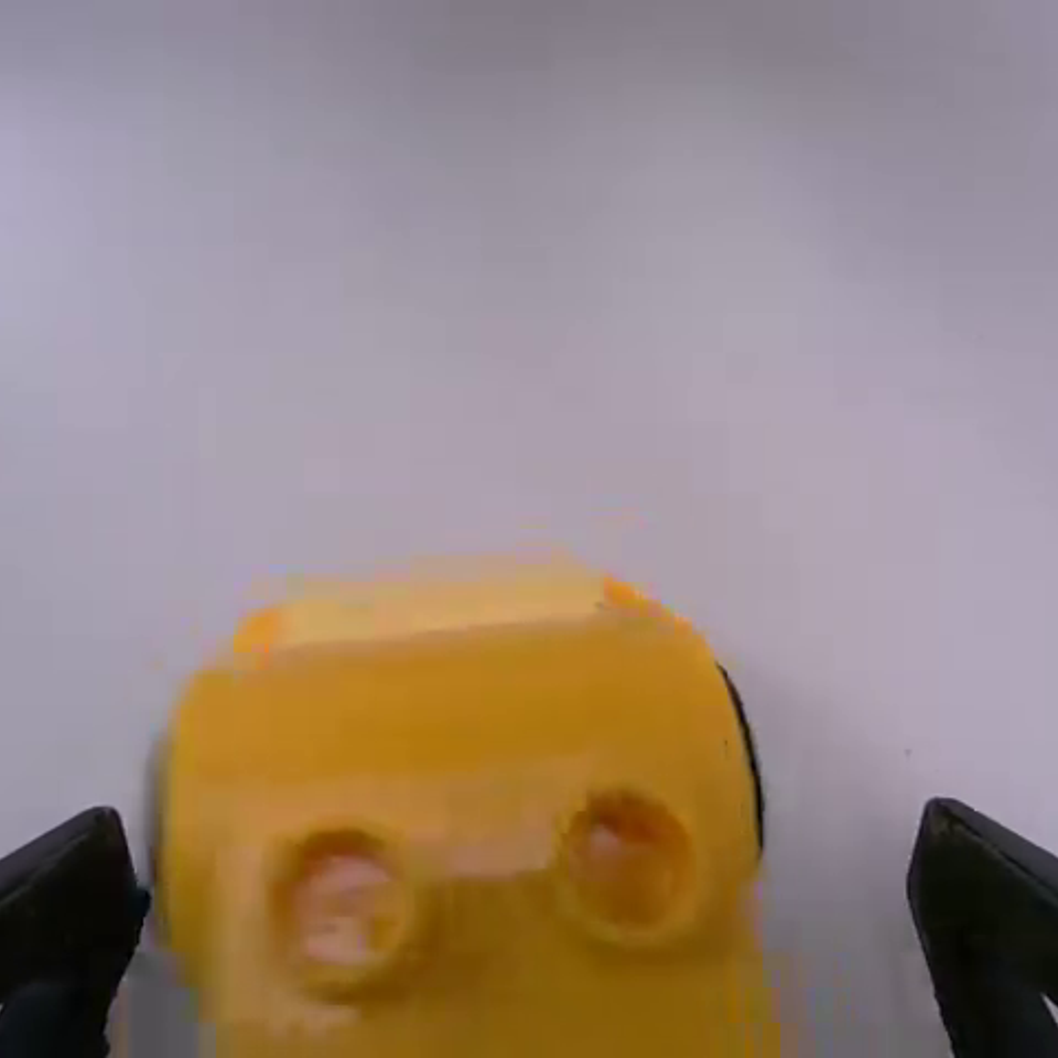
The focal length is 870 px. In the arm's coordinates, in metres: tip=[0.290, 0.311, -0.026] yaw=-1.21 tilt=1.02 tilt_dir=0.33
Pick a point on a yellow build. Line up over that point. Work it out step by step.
Yellow build: pixel (459, 805)
Going straight down, the gripper lands at: (524, 856)
Offset right in the image ~ -0.007 m
Offset up in the image ~ -0.001 m
Image right, in the arm's axes = (cos(yaw), sin(yaw)) = (cos(-1.21), sin(-1.21)) = (0.353, -0.936)
Image up, in the arm's axes = (-sin(yaw), cos(yaw)) = (0.936, 0.353)
Move = offset right * image right + offset up * image up = -0.007 * (0.353, -0.936) + (-0.001) * (0.936, 0.353) = (-0.003, 0.006) m
Goal = tip + move = (0.290, 0.311) + (-0.003, 0.006) = (0.287, 0.317) m
Length of the move = sqrt((-0.003)**2 + 0.006**2) = 0.007 m
Lined up before moving (within 0.02 m)? 0.007 < 0.02, so yes
